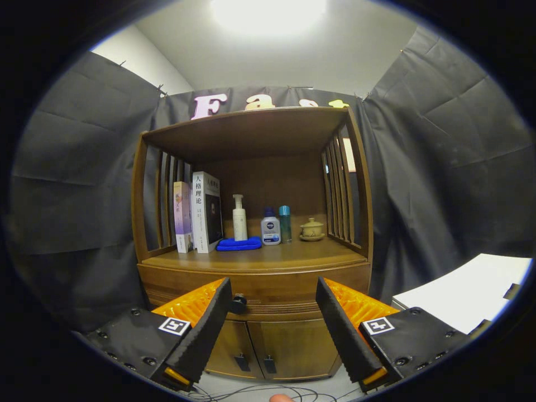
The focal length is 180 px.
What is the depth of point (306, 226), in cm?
60.7
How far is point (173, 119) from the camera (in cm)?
118.6
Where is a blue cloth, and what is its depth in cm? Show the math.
Position in the image: (227, 244)
Edges: (217, 245), (261, 242)
Span in pixels = sqrt((261 - 217)^2 + (245 - 242)^2) = 44 px
Actual span: about 13.8 cm
Distance = focal length * actual span / span in pixels = 180 * 13.8 / 44 = 56.5 cm
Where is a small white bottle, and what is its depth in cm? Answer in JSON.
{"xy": [240, 213], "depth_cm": 60.5}
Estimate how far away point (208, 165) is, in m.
0.720
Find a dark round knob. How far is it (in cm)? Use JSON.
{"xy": [240, 300], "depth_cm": 31.3}
